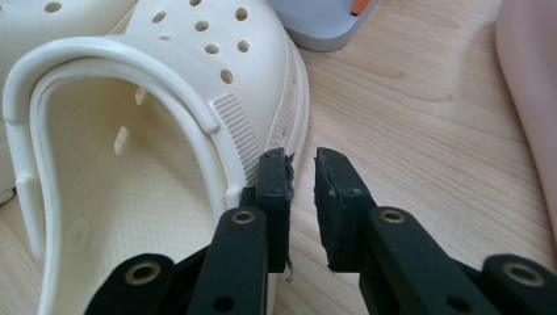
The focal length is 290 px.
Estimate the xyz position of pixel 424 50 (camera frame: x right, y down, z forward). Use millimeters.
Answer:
(103, -74, 198)

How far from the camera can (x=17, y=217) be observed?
18.6cm

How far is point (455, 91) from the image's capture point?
18.2 cm

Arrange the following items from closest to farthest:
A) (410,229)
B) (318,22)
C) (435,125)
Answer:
(410,229) → (435,125) → (318,22)

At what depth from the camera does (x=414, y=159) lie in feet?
0.55

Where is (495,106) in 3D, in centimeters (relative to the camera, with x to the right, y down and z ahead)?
(13.4, -3.1, 17.5)

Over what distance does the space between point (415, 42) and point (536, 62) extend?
6.9cm

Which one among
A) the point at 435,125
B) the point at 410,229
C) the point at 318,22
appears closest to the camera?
the point at 410,229

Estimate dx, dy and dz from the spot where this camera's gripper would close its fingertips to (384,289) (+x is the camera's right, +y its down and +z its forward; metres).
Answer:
(0.016, 0.025, -0.045)

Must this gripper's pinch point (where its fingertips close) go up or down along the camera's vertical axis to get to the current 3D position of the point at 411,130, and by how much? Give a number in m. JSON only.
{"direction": "up", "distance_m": 0.023}

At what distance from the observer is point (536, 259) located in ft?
0.46

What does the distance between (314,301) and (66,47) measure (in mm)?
146

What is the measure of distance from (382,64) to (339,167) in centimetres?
13.8

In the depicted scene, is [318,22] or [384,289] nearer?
[384,289]

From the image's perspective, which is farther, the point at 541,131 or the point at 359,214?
the point at 541,131

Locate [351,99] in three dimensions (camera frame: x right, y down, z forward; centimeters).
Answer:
(4.9, -3.9, 19.0)

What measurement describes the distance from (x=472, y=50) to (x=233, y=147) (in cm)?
19.3

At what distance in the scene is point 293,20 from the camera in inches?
8.15

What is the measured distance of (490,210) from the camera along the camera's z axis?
5.95 inches

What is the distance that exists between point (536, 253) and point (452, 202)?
0.04 meters

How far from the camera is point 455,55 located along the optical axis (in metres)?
0.19

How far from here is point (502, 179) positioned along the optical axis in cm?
15.7

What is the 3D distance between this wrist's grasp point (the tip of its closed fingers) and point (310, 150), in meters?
0.07

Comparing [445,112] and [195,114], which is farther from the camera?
[445,112]

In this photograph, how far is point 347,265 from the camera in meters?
0.08

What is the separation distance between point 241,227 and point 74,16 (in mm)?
181

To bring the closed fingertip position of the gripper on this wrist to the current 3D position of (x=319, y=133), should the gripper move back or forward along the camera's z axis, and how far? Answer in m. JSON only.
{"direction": "forward", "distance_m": 0.070}
